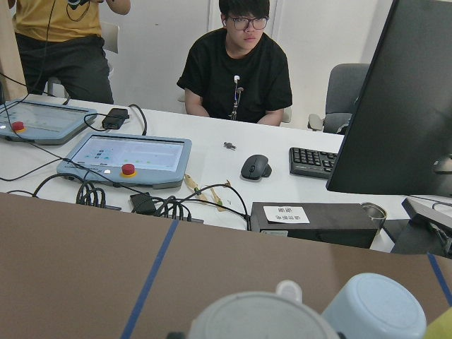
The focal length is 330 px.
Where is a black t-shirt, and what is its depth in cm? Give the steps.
Pixel: (210, 70)
Edges: (184, 69), (289, 81)
Apparent size = √((289 - 184)² + (81 - 69)²) = 106 px
Physical size ≈ 48.9 cm
Depth = focal length × physical size / apparent size = 330 × 48.9 / 106 = 152.2 cm
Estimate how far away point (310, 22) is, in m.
2.09
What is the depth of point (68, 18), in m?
1.45
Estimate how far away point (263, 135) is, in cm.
107.7
